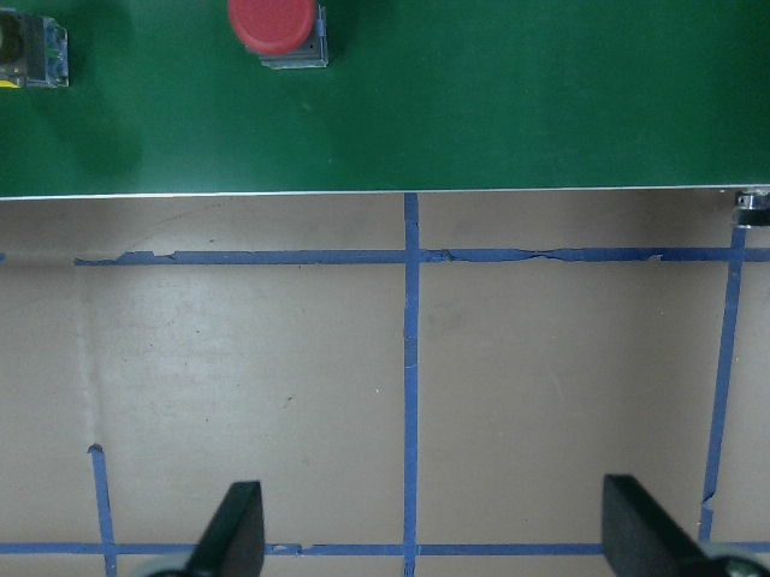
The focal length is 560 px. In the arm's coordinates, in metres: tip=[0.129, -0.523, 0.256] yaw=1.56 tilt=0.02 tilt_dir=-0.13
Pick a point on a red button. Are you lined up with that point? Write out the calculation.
Red button: at (273, 27)
Where the gripper would land: (407, 326)
Offset right in the picture ≈ -0.064 m
Offset up in the picture ≈ 0.169 m
Picture right, in the arm's axes = (cos(yaw), sin(yaw)) = (cos(1.56), sin(1.56)) = (0.011, 1.000)
Picture up, in the arm's axes = (-sin(yaw), cos(yaw)) = (-1.000, 0.011)
Move = offset right × picture right + offset up × picture up = -0.064 × (0.011, 1.000) + 0.169 × (-1.000, 0.011) = (-0.170, -0.062) m
Target = tip + move = (0.129, -0.523) + (-0.170, -0.062) = (-0.041, -0.585) m
Length of the move = √((-0.170)² + (-0.062)²) = 0.181 m
Lined up (within 0.02 m)? 0.181 ≥ 0.02, so no
